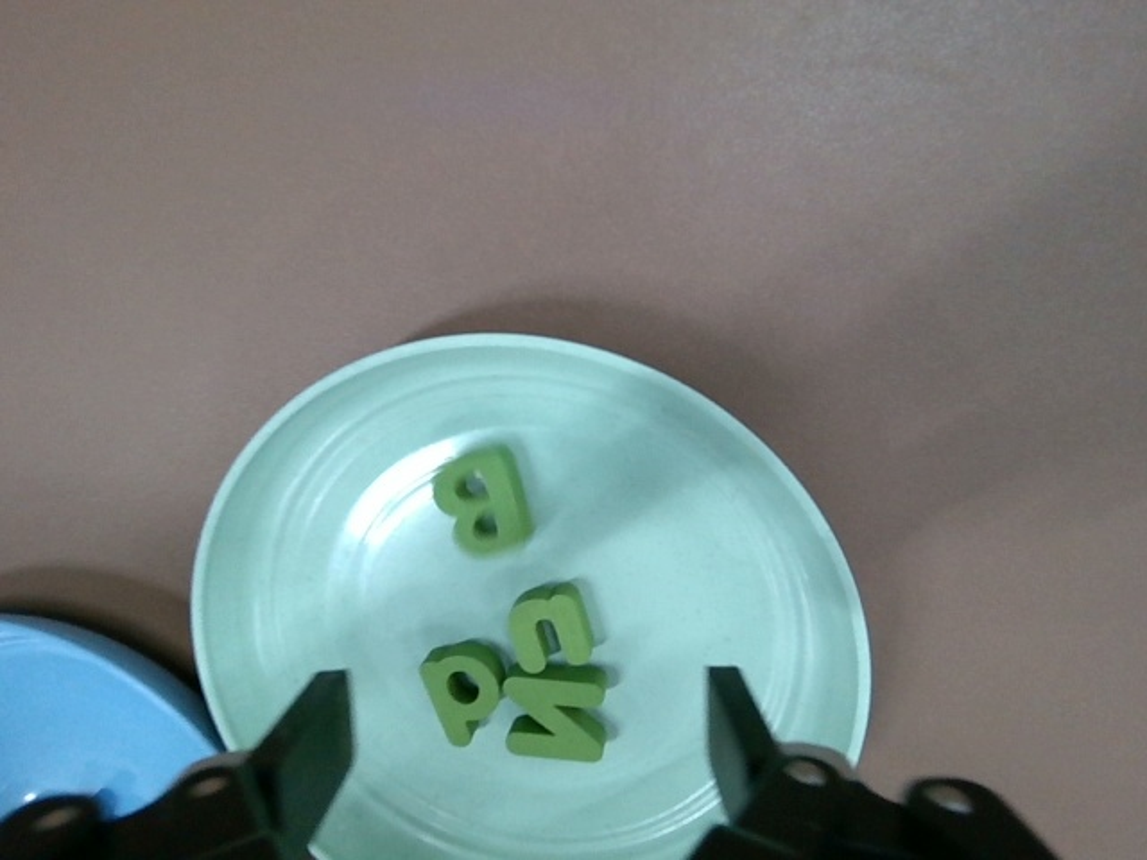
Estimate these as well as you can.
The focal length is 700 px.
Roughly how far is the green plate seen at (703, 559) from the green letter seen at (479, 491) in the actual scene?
2.7 inches
